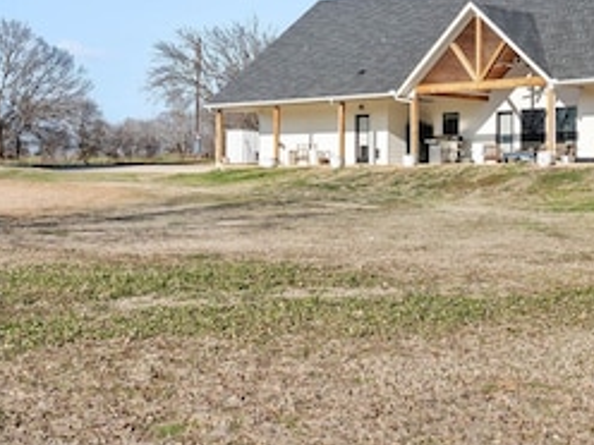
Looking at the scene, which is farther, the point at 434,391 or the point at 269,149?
the point at 269,149

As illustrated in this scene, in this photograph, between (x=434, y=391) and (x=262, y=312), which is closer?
(x=434, y=391)

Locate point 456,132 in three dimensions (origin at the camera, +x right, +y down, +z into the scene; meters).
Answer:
(5.61, -3.16, 34.97)

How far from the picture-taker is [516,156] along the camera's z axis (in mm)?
31348

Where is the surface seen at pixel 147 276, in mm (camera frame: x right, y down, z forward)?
(-1479, 531, 10451)

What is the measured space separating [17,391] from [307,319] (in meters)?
2.70

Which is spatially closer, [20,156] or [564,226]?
[564,226]

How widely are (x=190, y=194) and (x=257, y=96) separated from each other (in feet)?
42.1

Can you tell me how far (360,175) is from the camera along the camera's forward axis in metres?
31.2

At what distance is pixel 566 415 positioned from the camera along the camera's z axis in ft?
17.2

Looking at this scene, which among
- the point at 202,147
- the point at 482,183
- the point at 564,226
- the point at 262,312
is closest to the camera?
the point at 262,312

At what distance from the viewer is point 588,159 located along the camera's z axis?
30.0m

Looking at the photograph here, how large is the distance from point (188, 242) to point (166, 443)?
31.8 feet

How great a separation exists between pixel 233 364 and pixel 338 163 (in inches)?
1192

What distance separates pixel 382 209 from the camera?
71.6 feet

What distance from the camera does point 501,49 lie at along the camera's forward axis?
3187 cm

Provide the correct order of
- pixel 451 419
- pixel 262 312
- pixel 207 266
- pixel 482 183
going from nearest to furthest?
pixel 451 419 → pixel 262 312 → pixel 207 266 → pixel 482 183

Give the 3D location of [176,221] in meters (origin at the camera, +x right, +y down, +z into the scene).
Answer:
(-2.17, -0.04, 18.86)

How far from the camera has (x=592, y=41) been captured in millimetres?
29945

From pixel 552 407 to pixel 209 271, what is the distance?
5945mm

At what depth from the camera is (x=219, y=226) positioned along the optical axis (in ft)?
58.1

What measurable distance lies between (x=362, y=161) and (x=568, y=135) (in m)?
8.73

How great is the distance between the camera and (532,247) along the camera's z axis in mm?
13764
